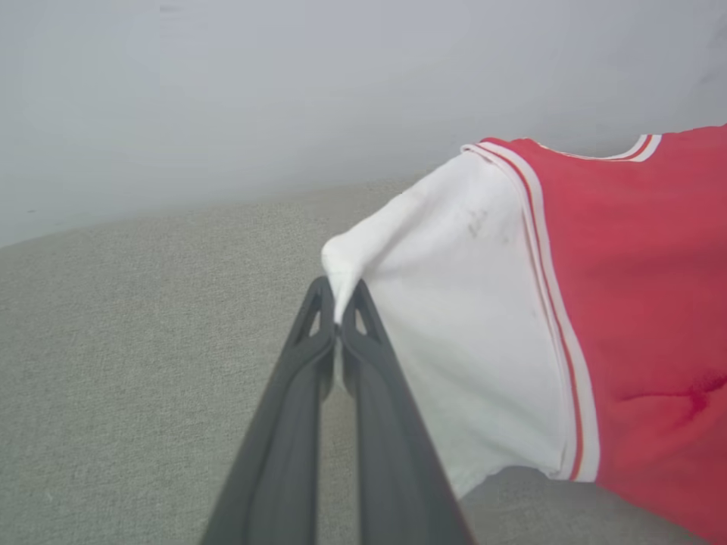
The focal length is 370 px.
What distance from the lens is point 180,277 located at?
0.318 metres

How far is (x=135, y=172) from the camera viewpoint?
1.615 ft

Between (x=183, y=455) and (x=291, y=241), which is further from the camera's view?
(x=291, y=241)

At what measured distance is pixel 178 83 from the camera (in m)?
0.426

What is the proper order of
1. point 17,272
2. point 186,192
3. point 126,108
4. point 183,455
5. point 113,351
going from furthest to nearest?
1. point 186,192
2. point 126,108
3. point 17,272
4. point 113,351
5. point 183,455

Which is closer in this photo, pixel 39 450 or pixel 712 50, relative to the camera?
pixel 39 450

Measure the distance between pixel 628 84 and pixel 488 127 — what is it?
0.245m

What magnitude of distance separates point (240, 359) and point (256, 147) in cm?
34.8

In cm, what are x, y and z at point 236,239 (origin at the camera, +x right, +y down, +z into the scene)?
(-12.4, -3.2, 35.6)

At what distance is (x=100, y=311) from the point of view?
0.293 meters

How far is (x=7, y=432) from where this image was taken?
228 millimetres

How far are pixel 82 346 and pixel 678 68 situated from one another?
886 mm

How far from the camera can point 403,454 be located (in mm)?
59

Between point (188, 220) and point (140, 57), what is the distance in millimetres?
202

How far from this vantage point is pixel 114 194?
19.97 inches

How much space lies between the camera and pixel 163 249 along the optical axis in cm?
34.8

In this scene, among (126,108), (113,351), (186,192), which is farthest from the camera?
(186,192)

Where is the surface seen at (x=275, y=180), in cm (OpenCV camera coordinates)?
(-13.4, -14.0, 55.2)

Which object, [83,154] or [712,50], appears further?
[712,50]

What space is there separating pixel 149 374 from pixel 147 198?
362mm

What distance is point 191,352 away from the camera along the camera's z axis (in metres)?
0.266

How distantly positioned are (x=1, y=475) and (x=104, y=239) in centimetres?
22.6

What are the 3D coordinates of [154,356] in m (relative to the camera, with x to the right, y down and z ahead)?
(-0.153, 0.062, 0.264)
